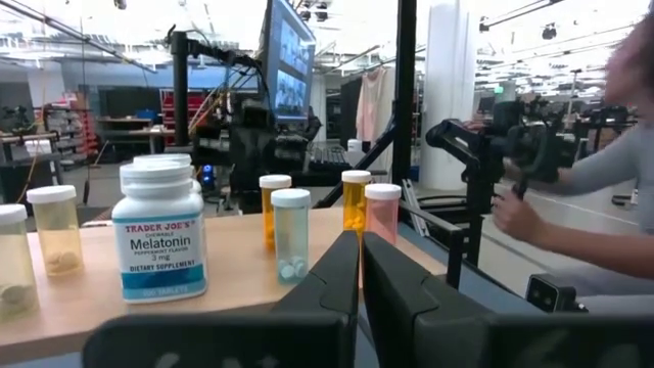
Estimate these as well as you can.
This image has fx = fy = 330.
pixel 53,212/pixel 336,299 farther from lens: Pixel 53,212
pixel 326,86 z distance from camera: 446.3 cm
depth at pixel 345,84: 441.0 cm
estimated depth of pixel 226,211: 65.8 cm
